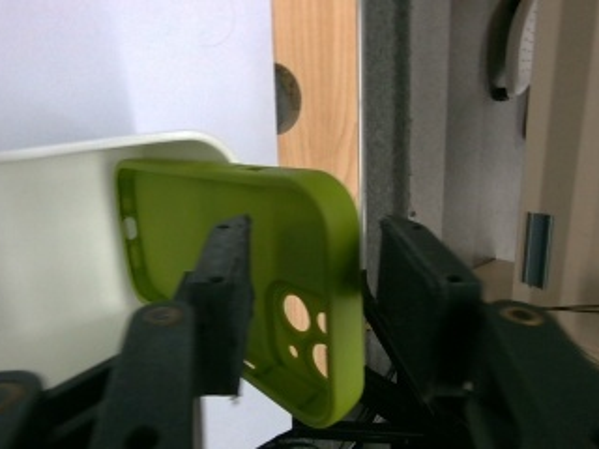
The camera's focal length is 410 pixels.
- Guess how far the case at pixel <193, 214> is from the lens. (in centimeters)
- Maybe 16.2 cm.
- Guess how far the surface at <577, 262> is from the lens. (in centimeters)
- Maybe 109.3 cm.
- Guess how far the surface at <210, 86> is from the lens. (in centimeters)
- Maybe 23.4 cm.
